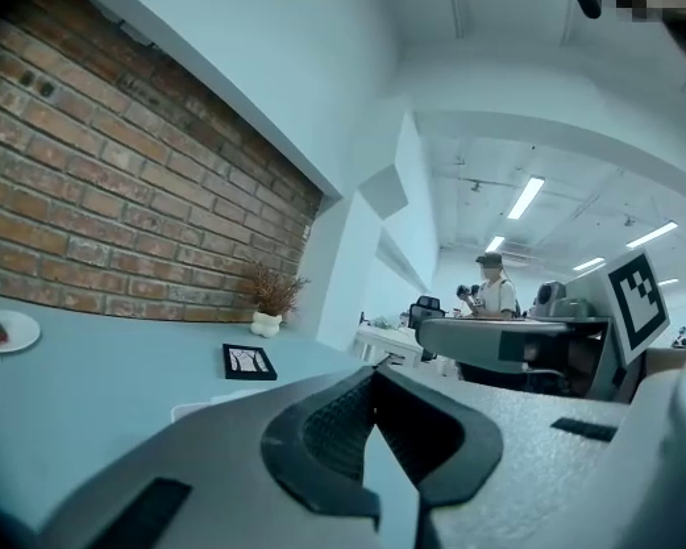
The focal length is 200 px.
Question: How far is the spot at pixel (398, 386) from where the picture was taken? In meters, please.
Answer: 0.083 m

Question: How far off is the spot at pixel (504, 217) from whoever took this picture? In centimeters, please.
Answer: 308.4 cm

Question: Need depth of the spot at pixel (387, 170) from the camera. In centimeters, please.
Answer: 88.0 cm

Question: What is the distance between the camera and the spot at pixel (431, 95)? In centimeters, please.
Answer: 92.4 cm

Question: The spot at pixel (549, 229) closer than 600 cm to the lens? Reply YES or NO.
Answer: YES

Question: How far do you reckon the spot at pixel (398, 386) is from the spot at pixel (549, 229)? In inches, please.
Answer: 201.7 in

